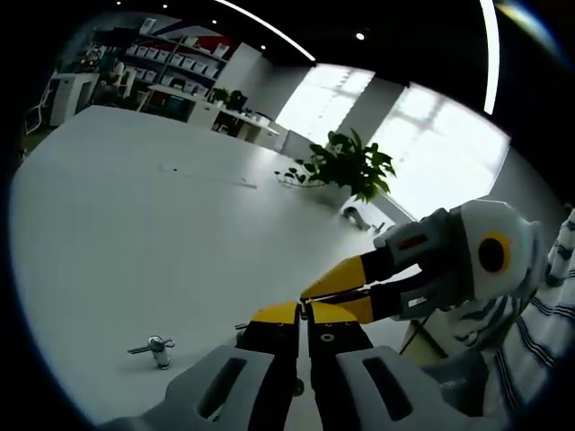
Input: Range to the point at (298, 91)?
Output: 352 centimetres, roughly.
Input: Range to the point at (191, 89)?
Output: 322 centimetres, roughly.
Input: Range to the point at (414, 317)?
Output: 11 centimetres, roughly.
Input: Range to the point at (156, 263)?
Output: 19 centimetres, roughly.
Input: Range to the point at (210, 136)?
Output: 77 centimetres, roughly.
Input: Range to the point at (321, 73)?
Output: 318 centimetres, roughly.
